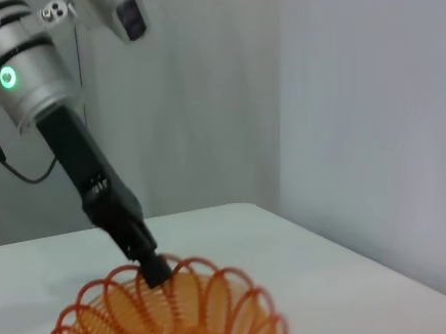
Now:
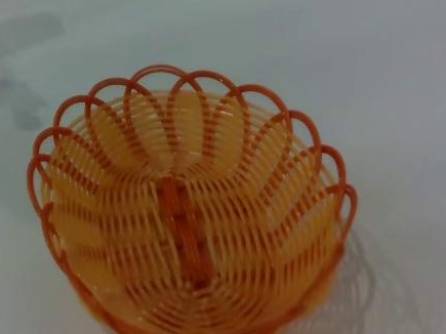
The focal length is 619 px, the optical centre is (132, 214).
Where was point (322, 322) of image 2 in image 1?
out of view
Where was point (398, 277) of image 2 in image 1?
out of view
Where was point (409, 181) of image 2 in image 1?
out of view
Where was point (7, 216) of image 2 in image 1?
out of view
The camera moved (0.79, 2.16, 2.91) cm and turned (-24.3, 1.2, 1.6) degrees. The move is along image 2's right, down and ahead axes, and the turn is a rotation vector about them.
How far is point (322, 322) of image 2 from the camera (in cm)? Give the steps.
Same point in image 1: out of view, so can't triangulate
Depth by eye: about 29.5 cm
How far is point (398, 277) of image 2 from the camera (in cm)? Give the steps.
Same point in image 1: out of view, so can't triangulate
Depth by eye: about 31.1 cm
